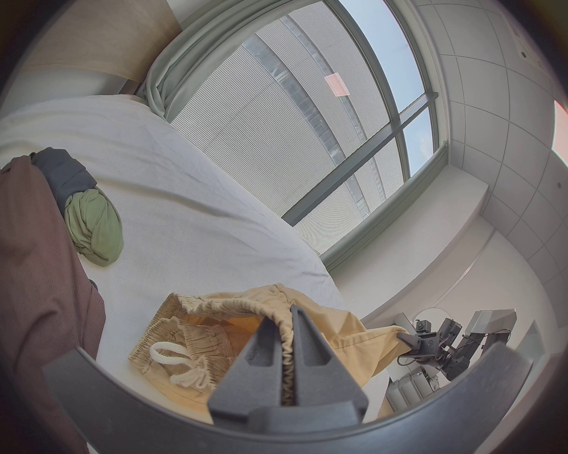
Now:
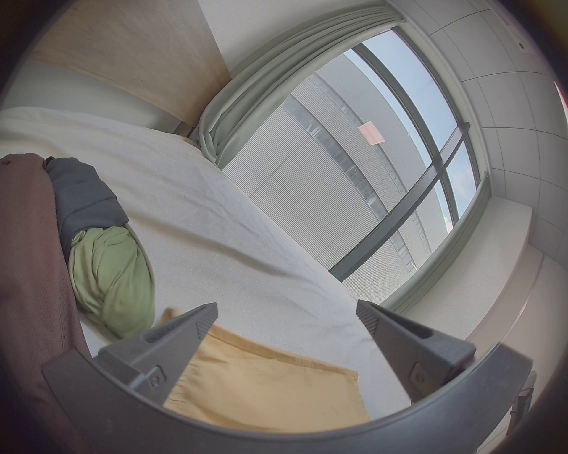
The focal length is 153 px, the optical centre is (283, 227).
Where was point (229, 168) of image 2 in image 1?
[177, 120]
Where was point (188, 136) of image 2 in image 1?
[135, 92]
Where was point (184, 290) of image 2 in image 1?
[142, 227]
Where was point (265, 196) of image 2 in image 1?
[215, 146]
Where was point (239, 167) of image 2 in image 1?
[188, 118]
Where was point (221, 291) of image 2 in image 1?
[170, 227]
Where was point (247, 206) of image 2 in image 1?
[196, 157]
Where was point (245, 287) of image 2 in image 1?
[190, 224]
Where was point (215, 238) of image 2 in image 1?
[164, 188]
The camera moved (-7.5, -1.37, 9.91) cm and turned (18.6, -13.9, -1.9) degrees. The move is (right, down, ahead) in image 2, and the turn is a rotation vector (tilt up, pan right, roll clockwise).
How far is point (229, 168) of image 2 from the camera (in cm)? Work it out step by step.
Same point in image 1: (177, 120)
Lens distortion: too large to triangulate
Depth ≈ 100.5 cm
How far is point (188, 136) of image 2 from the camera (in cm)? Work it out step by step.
Same point in image 1: (135, 92)
Lens distortion: too large to triangulate
Depth ≈ 78.3 cm
